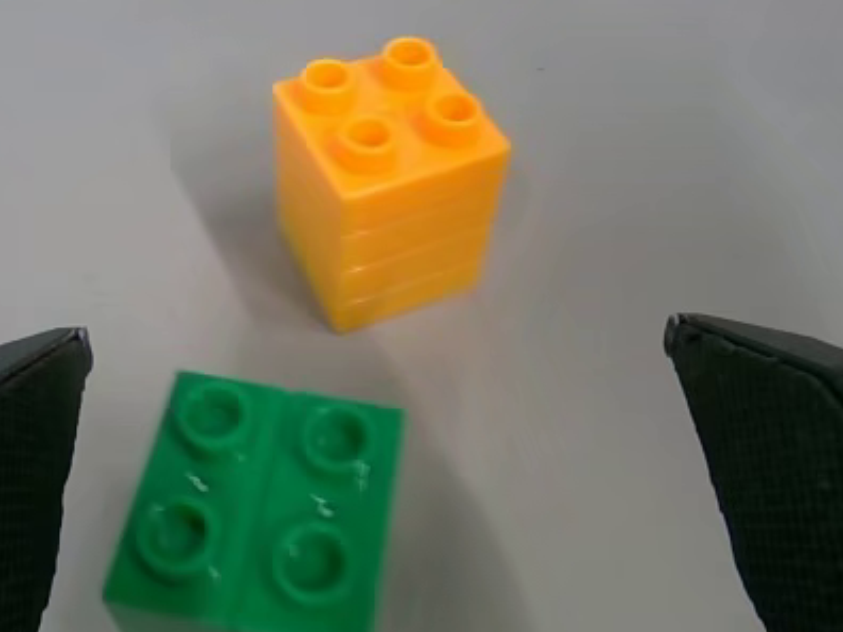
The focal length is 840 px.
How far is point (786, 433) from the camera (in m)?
0.077
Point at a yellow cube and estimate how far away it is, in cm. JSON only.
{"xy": [386, 179], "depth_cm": 13.3}
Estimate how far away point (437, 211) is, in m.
0.142
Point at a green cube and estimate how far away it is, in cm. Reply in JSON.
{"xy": [258, 539], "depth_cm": 10.3}
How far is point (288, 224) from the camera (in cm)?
16.5
